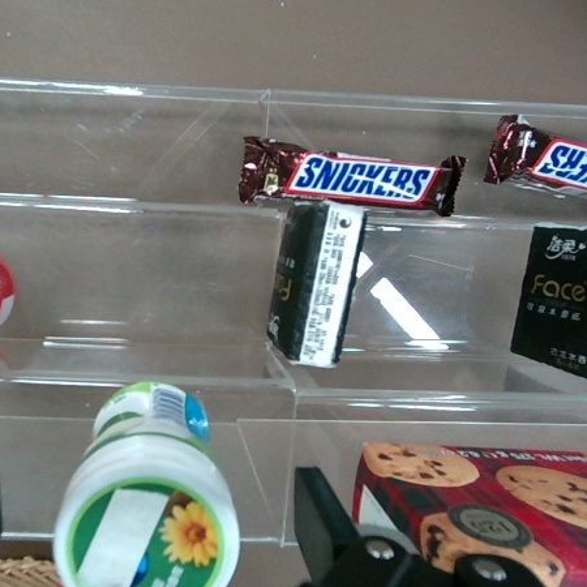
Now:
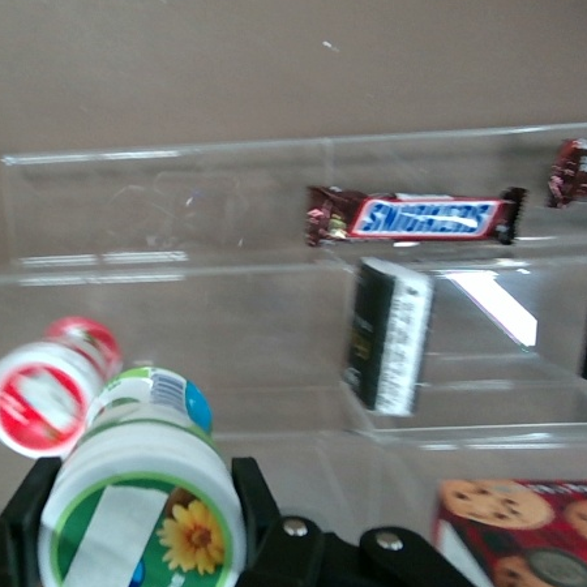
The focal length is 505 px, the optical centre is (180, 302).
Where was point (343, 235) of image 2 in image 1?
[279, 191]
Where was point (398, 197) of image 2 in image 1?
[338, 155]
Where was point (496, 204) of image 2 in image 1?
[435, 170]
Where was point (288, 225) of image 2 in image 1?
[221, 178]
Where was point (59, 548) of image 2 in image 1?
moved
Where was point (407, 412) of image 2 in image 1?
[331, 364]
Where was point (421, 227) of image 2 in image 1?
[360, 188]
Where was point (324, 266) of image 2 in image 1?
[255, 211]
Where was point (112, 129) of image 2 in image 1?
[38, 56]
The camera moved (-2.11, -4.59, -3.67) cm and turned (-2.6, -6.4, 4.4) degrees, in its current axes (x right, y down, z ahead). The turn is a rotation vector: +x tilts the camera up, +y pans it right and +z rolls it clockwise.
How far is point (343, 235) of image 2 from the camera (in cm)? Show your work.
In image 1: (279, 191)
Lens distortion: small
Without the rotation = (279, 191) rotated by (2.6, 6.4, -4.4) degrees = (330, 153)
Shift in y = 153 - 235 = -82 px
Pixels from centre = 153 - 302 = -149 px
Depth = (focal length × move down - pixels from centre × move ahead) / shift = (505 × (-4.59) - (-149) × (-3.67)) / (-82) = (-2317.95 - 546.83) / (-82) = -2864.78 / (-82) = 34.9 cm
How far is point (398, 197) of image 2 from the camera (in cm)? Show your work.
In image 1: (338, 155)
Lens distortion: small
Without the rotation = (338, 155) rotated by (2.6, 6.4, -4.4) degrees = (392, 108)
Shift in y = 108 - 197 = -89 px
Pixels from centre = 108 - 302 = -194 px
Depth = (focal length × move down - pixels from centre × move ahead) / shift = (505 × (-4.59) - (-194) × (-3.67)) / (-89) = (-2317.95 - 711.98) / (-89) = -3029.93 / (-89) = 34.0 cm
